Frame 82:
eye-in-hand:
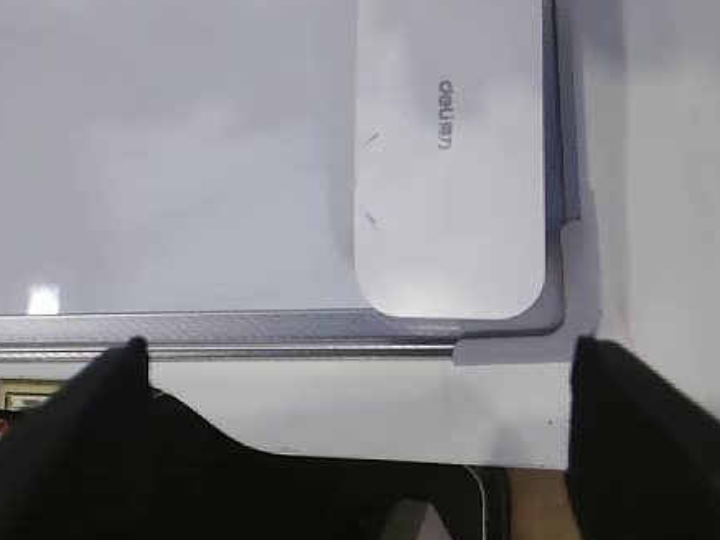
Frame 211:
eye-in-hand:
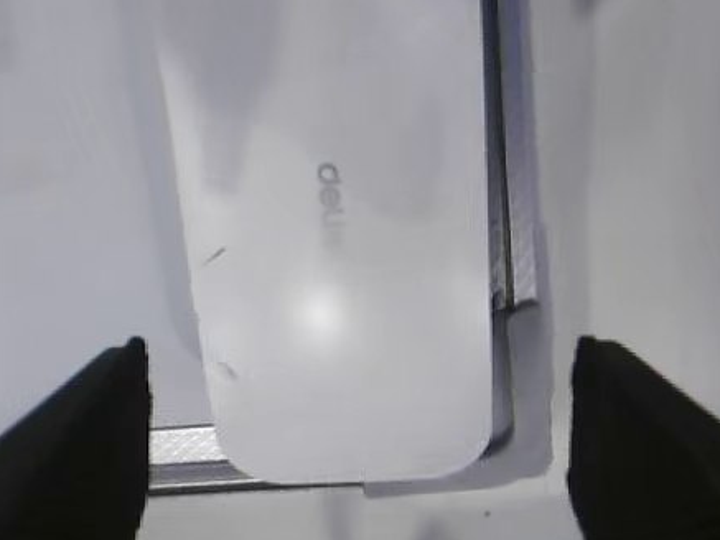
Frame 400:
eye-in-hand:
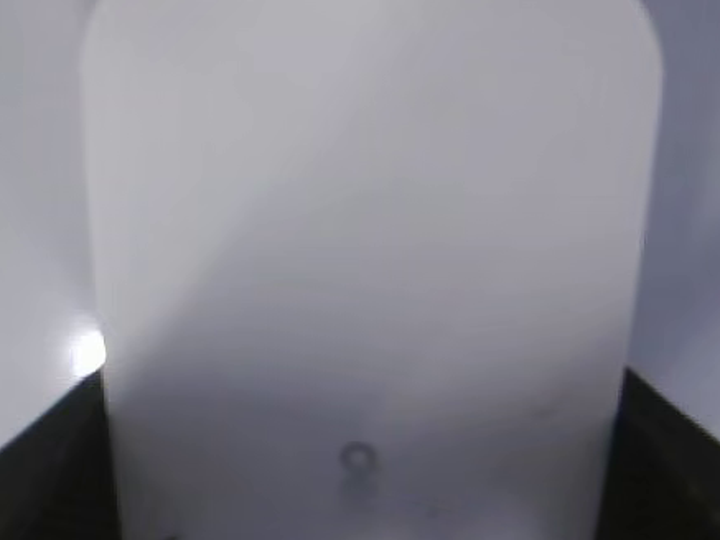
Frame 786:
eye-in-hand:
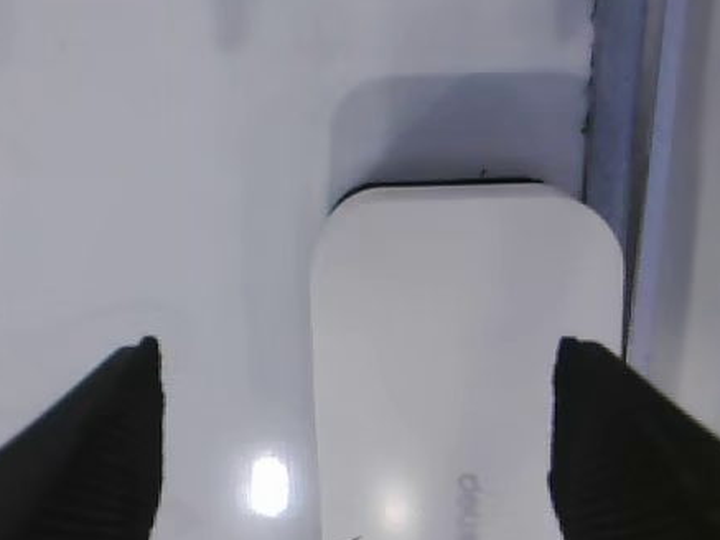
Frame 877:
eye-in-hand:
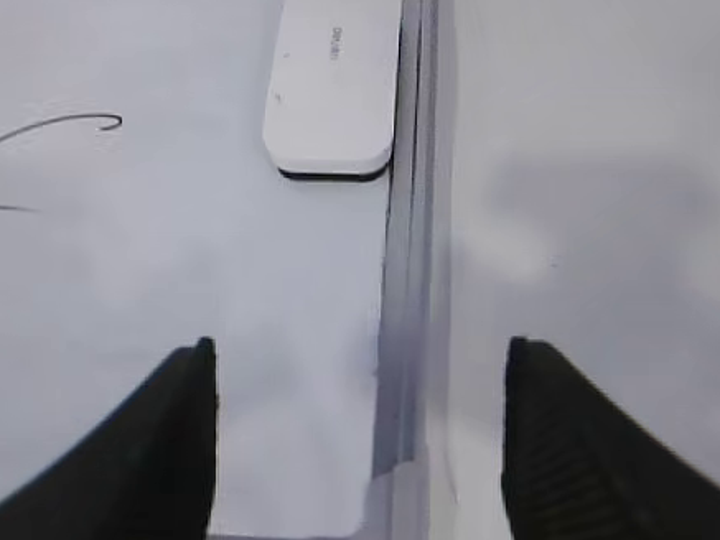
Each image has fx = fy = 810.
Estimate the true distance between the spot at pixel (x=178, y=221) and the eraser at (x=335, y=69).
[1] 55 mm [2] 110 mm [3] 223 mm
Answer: 2
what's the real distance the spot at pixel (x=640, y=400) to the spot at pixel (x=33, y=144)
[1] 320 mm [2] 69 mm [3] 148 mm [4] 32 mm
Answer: 1
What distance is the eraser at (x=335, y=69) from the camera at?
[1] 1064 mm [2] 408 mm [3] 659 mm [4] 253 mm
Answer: 2
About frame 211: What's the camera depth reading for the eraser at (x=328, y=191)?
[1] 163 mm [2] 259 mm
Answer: 1
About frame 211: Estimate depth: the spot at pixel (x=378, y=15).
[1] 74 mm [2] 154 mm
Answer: 2
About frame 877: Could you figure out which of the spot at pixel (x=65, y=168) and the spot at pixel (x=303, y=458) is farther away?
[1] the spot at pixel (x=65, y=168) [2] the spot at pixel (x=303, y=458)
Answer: 1
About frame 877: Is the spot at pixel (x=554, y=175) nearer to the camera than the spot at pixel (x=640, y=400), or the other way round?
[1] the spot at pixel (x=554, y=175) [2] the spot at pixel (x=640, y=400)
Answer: 2
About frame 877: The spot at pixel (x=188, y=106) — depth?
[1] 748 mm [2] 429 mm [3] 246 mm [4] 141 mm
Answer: 2
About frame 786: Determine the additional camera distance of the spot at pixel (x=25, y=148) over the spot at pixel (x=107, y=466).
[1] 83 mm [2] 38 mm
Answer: 1
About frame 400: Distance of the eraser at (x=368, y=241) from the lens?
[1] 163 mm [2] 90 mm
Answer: 2
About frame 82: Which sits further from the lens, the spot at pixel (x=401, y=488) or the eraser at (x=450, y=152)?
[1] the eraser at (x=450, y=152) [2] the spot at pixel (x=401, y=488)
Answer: 2
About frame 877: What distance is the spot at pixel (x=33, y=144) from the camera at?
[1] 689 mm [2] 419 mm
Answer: 2
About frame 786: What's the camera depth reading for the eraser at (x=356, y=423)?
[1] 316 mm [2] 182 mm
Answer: 2
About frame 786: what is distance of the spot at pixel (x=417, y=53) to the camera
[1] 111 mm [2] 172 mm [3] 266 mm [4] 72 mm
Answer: 2
